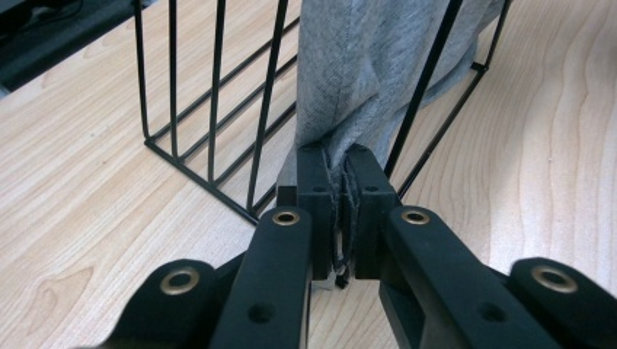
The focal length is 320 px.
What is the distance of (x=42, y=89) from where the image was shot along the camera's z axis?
0.25m

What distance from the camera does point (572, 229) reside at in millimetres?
166

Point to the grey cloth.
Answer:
[364, 80]

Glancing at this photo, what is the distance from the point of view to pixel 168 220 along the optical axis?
0.18 m

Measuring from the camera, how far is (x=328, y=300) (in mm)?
154

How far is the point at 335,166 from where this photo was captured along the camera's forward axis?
0.370ft

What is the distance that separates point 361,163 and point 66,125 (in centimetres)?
23.6

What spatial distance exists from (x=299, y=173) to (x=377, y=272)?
1.42 inches

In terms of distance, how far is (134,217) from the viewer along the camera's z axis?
0.608 ft

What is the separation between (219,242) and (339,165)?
0.313 ft

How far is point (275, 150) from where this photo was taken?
0.672 ft

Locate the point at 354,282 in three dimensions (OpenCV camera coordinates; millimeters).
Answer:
(23, 54, 158)

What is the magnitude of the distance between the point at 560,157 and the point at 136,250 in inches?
10.01

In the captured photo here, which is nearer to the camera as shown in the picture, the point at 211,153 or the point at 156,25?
the point at 211,153

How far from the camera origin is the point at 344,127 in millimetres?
119

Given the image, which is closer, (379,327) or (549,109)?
(379,327)

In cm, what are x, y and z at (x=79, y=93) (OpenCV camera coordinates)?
(-18.2, -6.4, 24.8)

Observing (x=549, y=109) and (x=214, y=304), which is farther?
(x=549, y=109)
